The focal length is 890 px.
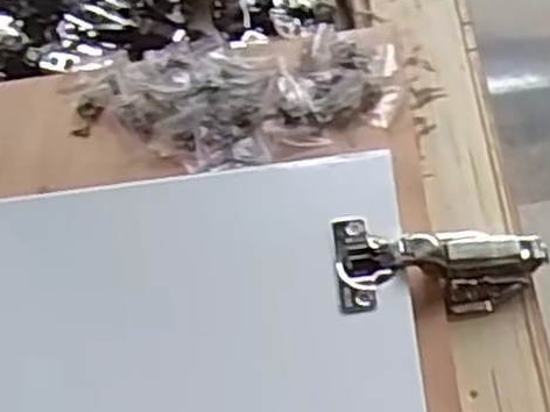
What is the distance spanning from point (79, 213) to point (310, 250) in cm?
18.5

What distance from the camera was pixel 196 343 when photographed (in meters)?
0.75

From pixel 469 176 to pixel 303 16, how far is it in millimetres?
202

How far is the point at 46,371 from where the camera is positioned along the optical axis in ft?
2.40

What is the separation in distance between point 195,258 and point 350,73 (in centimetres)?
20.4

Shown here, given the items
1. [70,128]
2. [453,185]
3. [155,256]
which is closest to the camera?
[453,185]

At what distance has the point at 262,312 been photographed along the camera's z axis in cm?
73.9

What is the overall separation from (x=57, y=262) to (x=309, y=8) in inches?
11.24

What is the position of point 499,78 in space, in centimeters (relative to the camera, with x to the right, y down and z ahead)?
(42.5, -24.2, 168.2)

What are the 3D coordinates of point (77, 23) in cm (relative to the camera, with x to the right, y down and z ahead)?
(-15.7, -14.5, 70.6)

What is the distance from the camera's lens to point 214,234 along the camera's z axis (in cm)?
70.4

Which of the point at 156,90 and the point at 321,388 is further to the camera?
the point at 321,388

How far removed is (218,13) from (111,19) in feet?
0.32

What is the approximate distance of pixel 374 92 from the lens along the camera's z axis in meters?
0.61

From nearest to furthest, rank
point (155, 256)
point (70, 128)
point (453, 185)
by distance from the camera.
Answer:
point (453, 185), point (70, 128), point (155, 256)

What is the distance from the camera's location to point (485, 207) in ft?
1.88

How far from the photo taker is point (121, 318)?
0.73 m

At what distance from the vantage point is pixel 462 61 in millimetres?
645

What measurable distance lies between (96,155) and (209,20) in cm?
19.6

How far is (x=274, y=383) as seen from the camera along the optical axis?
76.0cm

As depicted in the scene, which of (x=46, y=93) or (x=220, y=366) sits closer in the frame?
(x=46, y=93)

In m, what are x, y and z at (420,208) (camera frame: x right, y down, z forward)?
(0.094, 0.002, 0.571)

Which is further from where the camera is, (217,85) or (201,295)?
(201,295)
